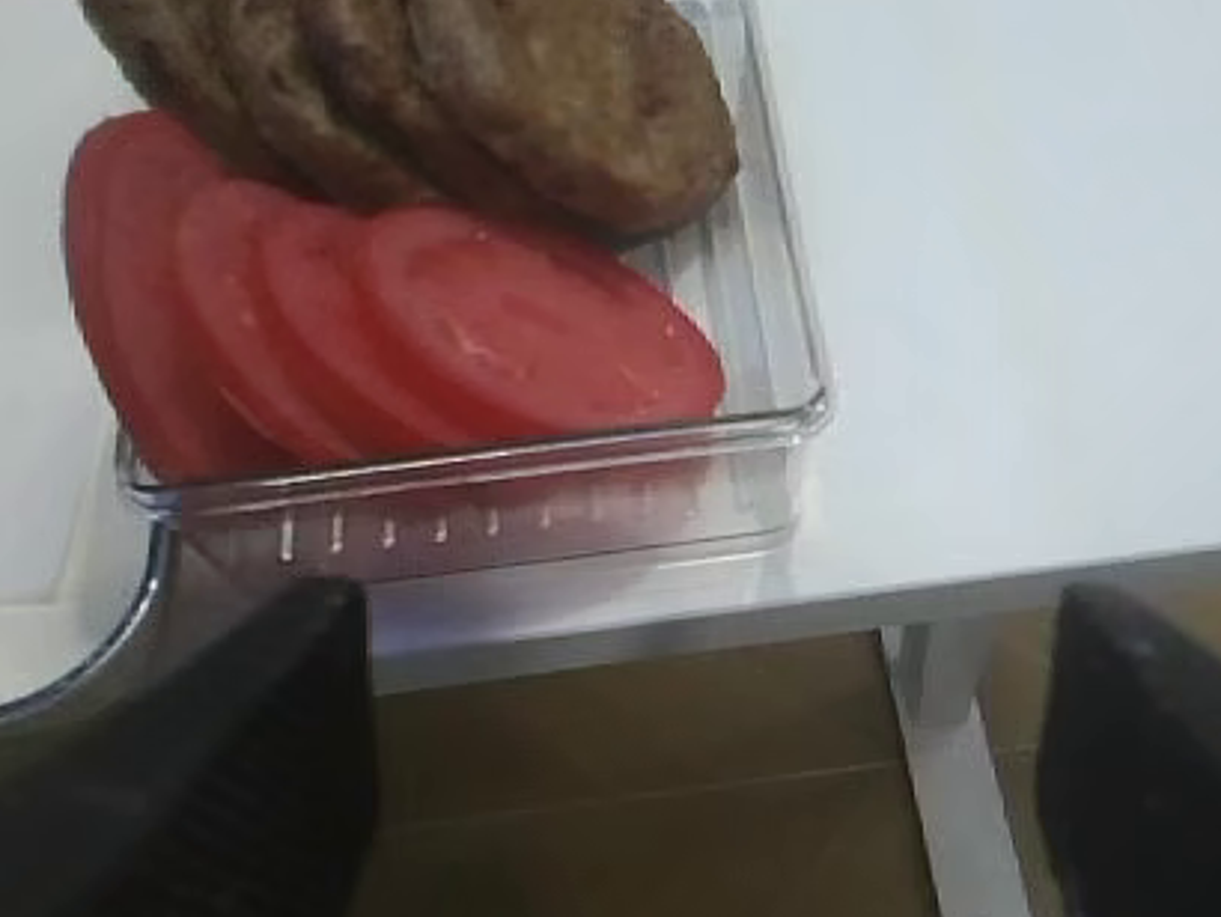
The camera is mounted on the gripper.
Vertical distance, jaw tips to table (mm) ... 156
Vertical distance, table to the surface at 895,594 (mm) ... 0
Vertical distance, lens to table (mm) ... 271
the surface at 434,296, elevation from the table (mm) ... 46
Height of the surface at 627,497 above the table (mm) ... 22
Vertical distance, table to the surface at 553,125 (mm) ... 51
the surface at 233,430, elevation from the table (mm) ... 49
